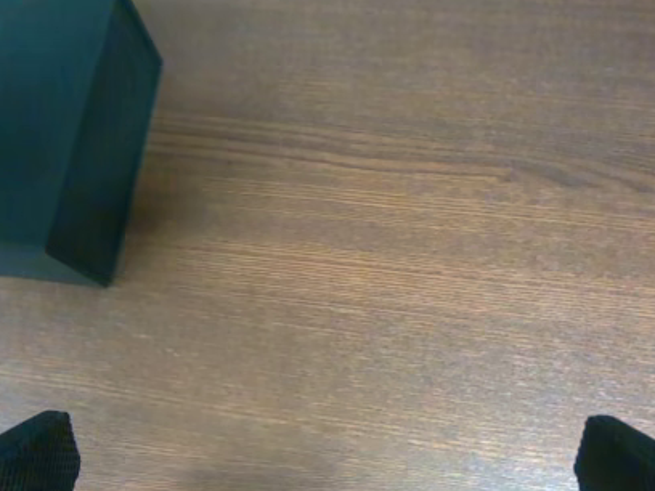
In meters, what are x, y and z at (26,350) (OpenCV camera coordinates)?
(-0.203, 0.071, 0.347)

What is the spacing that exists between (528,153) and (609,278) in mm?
102

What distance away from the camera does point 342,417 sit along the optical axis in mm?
325

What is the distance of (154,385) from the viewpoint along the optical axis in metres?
0.336

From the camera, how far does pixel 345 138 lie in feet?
1.260

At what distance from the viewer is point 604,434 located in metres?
0.087

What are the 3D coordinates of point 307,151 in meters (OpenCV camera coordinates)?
(-0.015, -0.069, 0.382)

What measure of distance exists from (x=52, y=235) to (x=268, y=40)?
22.9cm

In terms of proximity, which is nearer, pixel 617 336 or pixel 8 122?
pixel 8 122

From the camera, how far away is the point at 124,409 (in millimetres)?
332

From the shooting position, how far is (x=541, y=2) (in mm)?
414

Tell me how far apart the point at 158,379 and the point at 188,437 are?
1.66 inches

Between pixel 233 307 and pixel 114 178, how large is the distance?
118 mm

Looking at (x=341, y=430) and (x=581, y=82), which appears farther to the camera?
(x=581, y=82)

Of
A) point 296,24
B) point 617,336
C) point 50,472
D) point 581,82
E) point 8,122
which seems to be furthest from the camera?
point 296,24

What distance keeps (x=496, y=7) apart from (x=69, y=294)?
389mm

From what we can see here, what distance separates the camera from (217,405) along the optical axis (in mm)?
331

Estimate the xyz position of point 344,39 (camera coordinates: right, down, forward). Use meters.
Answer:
(0.013, -0.163, 0.412)

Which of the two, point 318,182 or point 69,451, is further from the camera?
point 318,182

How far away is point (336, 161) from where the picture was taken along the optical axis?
37.9 cm

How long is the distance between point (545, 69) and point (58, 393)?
1.363ft

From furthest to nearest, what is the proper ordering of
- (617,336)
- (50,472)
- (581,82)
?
1. (581,82)
2. (617,336)
3. (50,472)

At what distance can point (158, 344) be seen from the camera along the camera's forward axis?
0.344m
